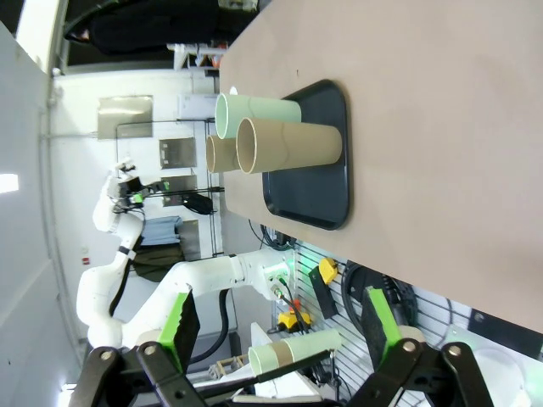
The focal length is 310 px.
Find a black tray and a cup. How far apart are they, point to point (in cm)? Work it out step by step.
Black tray: pixel (310, 195), depth: about 60.5 cm
Cup: pixel (232, 108), depth: about 52.2 cm
Offset across the image: about 21.0 cm
Depth offset = 60.5 - 52.2 = 8.3 cm
Distance = sqrt(offset across the image^2 + depth offset^2) = sqrt(21.0^2 + 8.3^2) = 22.6 cm
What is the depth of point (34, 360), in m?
2.404
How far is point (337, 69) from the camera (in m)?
0.479
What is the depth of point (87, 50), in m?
3.422
